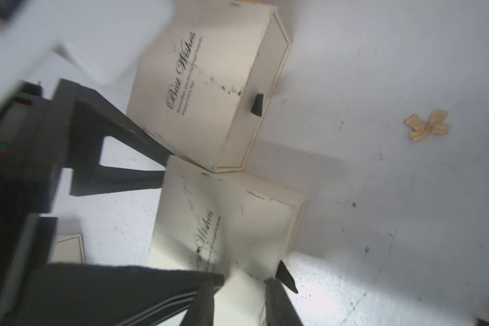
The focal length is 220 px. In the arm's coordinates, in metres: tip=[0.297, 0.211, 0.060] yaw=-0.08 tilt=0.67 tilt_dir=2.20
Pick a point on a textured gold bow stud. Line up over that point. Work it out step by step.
Textured gold bow stud: pixel (436, 127)
Where the gripper would land: (242, 274)
Gap right in the picture ≈ 0.082 m
Gap up in the picture ≈ 0.068 m
Picture right, in the arm's axes = (cos(yaw), sin(yaw)) = (cos(-0.08), sin(-0.08)) = (0.997, -0.080)
Picture up, in the arm's axes = (-sin(yaw), cos(yaw)) = (0.080, 0.997)
Move = gap right * picture right + gap up * picture up = 0.082 * (0.997, -0.080) + 0.068 * (0.080, 0.997) = (0.087, 0.061) m
Goal = tip + move = (0.297, 0.211) + (0.087, 0.061) = (0.384, 0.272) m
Length of the move = sqrt(0.087^2 + 0.061^2) = 0.106 m
Lined up before the move (within 0.02 m)? 0.106 >= 0.02, so no
